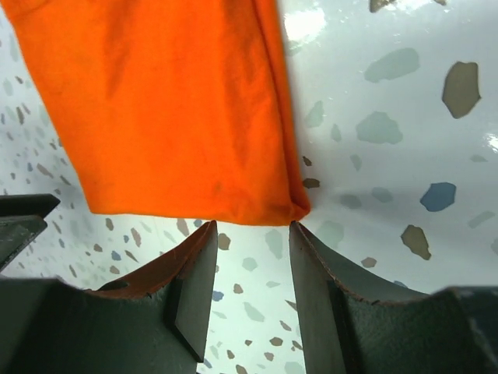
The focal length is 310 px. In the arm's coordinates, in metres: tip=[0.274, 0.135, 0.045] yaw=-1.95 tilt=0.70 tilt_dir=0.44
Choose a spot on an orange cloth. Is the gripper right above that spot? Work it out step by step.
Orange cloth: pixel (165, 93)
Spot straight below the gripper: (276, 208)
Error right in the picture ≈ -0.077 m
Error up in the picture ≈ 0.056 m
Picture right, in the arm's axes = (cos(yaw), sin(yaw)) = (cos(-1.95), sin(-1.95)) = (-0.370, -0.929)
Picture up, in the arm's axes = (-sin(yaw), cos(yaw)) = (0.929, -0.370)
Move = error right × picture right + error up × picture up = -0.077 × (-0.370, -0.929) + 0.056 × (0.929, -0.370) = (0.081, 0.051) m
Target = tip + move = (0.274, 0.135) + (0.081, 0.051) = (0.355, 0.186) m
Length of the move = √(0.081² + 0.051²) = 0.096 m
Lined up (within 0.02 m)? 0.096 ≥ 0.02, so no
